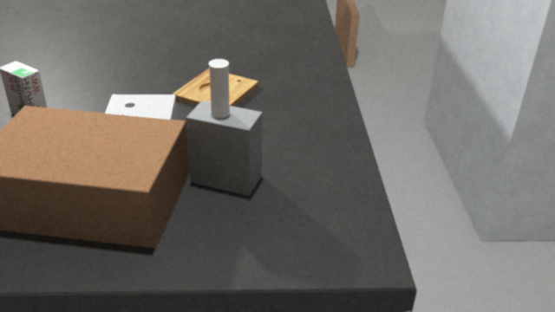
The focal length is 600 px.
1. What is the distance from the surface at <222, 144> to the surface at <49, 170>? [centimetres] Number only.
15.8
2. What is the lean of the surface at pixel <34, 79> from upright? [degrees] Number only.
0
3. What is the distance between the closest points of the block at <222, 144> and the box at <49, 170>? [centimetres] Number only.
0.5
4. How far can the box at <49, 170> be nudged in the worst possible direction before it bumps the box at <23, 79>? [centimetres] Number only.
7.5
